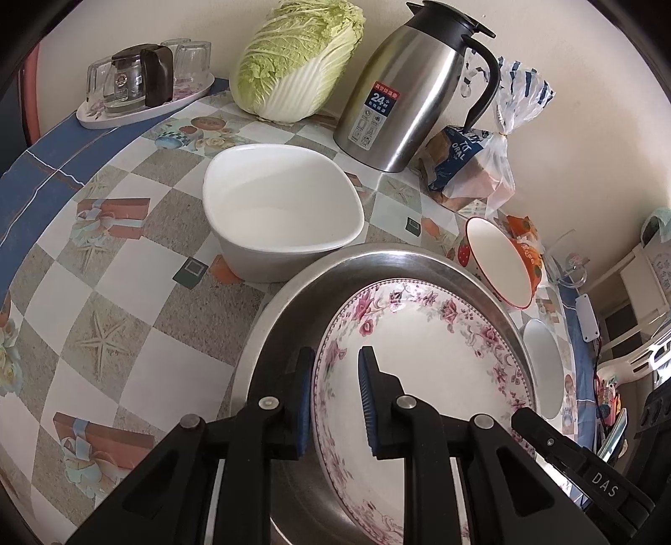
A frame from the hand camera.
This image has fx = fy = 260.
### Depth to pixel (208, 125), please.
Around 26.4cm.

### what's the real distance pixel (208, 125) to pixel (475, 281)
I get 36.4cm.

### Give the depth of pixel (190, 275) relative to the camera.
Roughly 17.3cm from the viewpoint.

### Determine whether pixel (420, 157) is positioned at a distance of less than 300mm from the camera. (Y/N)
N

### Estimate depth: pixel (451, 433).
It's roughly 6.7cm from the lens.

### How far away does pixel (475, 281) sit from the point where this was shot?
The depth is 19.2cm.

